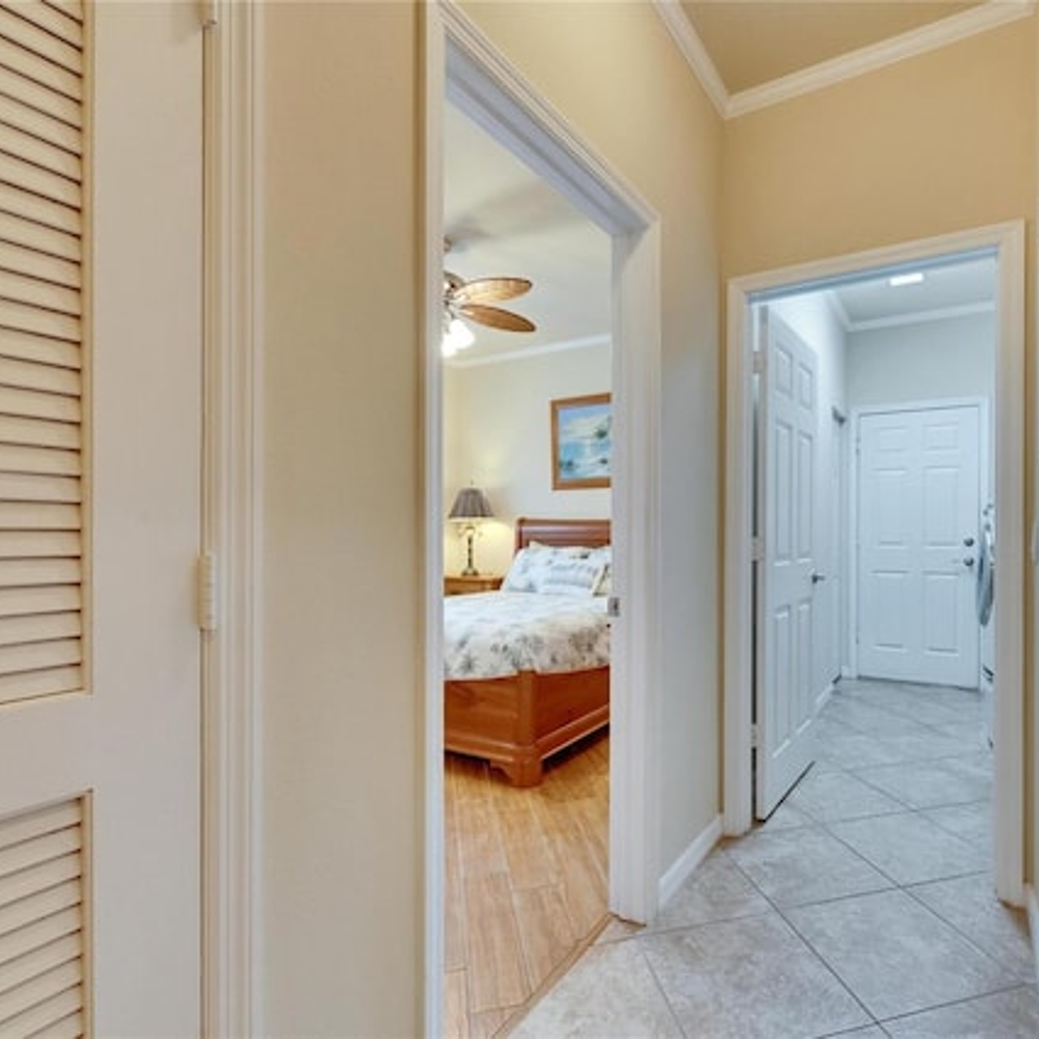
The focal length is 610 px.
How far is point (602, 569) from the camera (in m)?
4.383
